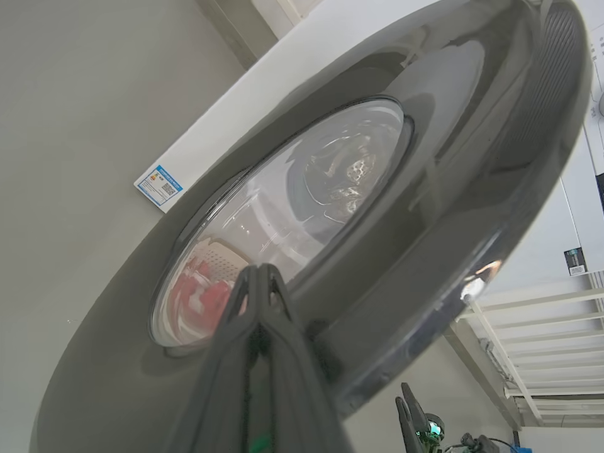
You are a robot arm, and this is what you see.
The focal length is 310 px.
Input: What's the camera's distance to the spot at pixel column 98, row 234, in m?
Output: 0.566
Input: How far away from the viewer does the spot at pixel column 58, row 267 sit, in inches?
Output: 19.6
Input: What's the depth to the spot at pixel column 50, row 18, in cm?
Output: 57.6
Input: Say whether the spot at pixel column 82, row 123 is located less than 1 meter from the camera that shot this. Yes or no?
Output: yes
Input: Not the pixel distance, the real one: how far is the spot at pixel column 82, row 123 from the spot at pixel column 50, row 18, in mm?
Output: 244
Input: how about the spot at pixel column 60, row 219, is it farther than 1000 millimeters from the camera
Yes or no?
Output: no
